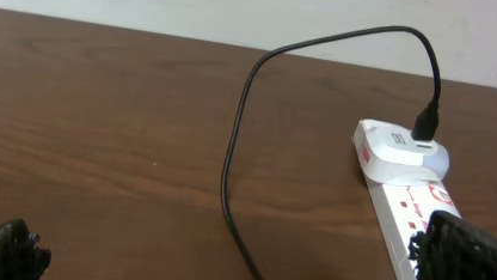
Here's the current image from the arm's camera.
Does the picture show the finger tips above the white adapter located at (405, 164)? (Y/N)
N
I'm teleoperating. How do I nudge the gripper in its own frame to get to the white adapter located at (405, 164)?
right 6.2 inches, then down 4.2 inches, then forward 8.2 inches
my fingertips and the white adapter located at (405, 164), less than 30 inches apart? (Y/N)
Y
